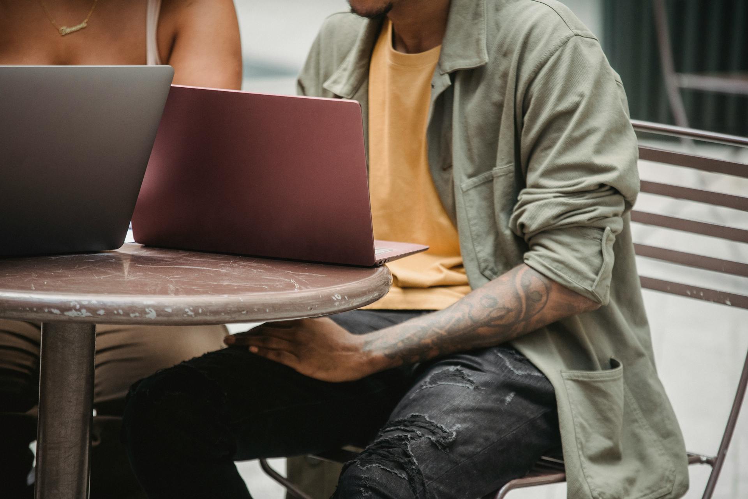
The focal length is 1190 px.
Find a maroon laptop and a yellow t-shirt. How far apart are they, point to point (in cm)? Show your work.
Maroon laptop: at (260, 179), depth ≈ 133.1 cm
Yellow t-shirt: at (408, 182), depth ≈ 172.6 cm
Gap in the image plane ≈ 17.8 cm
Depth gap = 172.6 − 133.1 = 39.5 cm
Total distance = √(gap in the image plane² + depth gap²) = √(17.8² + 39.5²) = 43.3 cm
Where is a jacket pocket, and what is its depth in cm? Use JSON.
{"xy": [490, 214], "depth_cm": 161.9}
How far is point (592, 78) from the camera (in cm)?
151.7
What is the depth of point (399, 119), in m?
1.73
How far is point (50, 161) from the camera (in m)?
1.24
